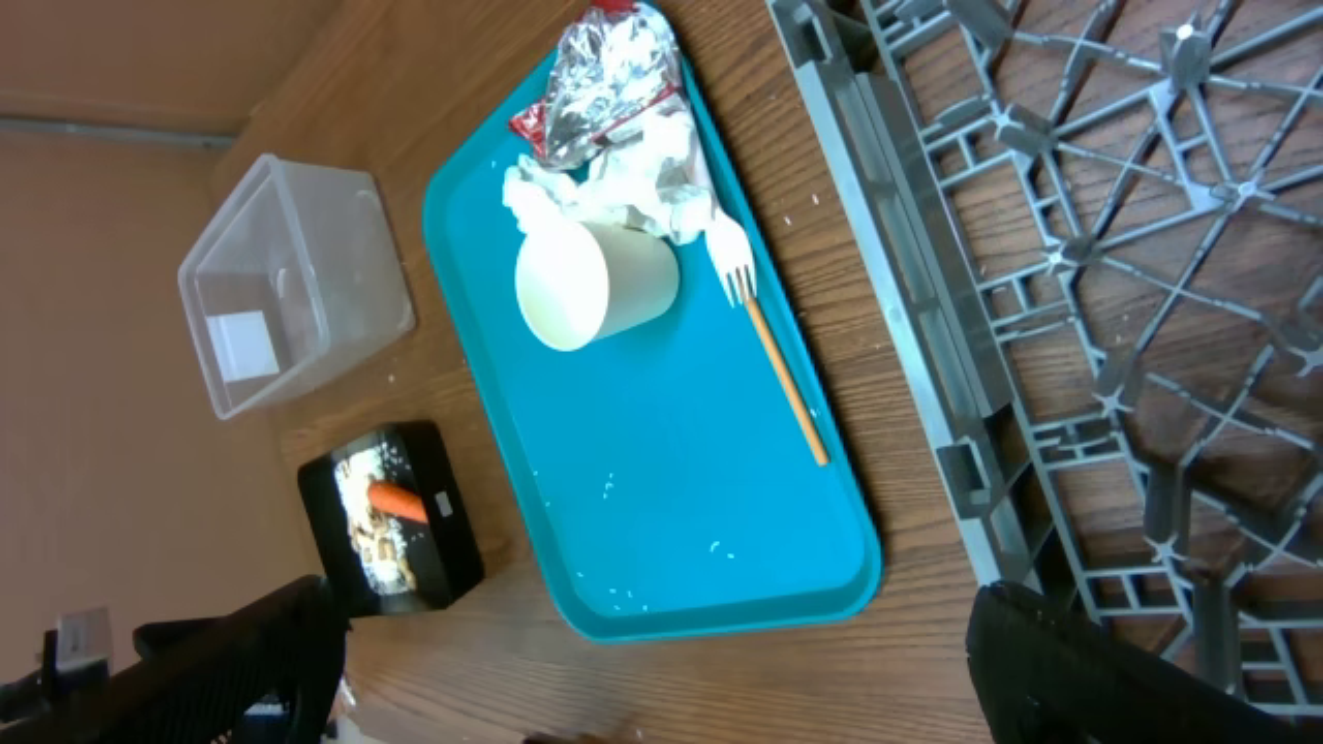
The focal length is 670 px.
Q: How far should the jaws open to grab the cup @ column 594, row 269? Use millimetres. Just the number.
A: 66
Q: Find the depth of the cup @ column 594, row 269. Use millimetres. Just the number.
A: 370
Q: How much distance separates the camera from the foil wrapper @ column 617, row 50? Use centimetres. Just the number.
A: 39.7
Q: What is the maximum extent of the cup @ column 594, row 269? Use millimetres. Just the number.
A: 99
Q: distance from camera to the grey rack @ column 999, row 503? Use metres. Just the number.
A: 0.267
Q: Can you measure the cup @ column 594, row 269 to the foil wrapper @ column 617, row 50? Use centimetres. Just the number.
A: 13.8
